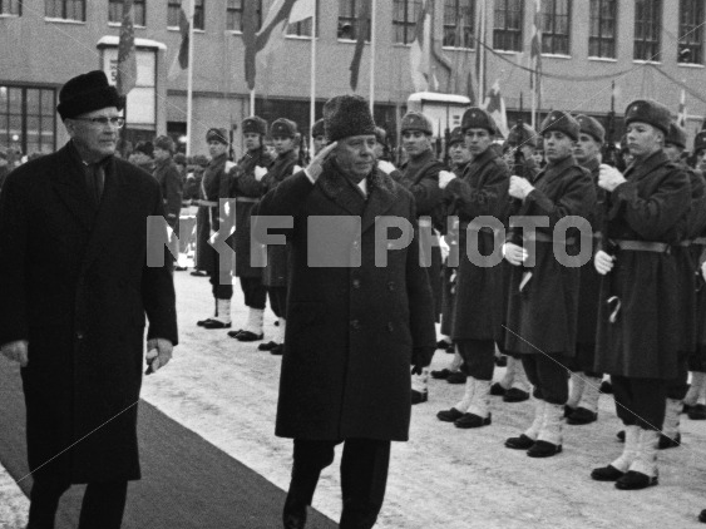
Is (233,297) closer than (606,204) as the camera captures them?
No

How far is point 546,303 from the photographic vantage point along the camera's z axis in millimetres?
7945

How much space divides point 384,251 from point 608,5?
1380 inches

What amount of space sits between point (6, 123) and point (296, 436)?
98.2ft

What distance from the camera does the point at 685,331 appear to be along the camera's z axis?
7525 millimetres

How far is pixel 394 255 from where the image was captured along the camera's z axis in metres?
5.48

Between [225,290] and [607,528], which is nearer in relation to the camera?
[607,528]

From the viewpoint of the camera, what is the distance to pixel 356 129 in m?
5.38

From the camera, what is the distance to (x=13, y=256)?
4654 millimetres

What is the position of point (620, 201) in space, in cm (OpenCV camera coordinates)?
(151, -36, 686)

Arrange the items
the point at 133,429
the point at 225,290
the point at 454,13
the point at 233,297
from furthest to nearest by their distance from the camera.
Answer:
the point at 454,13
the point at 233,297
the point at 225,290
the point at 133,429

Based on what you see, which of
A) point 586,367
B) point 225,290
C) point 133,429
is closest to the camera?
point 133,429

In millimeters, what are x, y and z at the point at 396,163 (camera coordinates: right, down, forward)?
(575, -1321, 15950)

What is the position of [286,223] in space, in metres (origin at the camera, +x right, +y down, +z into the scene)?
(-0.29, -0.18, 5.42)

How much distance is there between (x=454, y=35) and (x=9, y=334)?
3216cm

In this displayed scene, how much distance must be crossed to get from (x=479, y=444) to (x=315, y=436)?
2739 millimetres

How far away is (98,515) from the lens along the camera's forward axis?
469cm

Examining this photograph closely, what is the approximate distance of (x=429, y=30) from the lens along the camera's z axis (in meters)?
25.5

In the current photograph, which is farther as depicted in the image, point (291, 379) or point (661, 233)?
point (661, 233)

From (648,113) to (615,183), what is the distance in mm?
429

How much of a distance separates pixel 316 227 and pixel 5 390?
455cm

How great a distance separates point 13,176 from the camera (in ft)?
15.3

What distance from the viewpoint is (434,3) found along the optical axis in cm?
3530
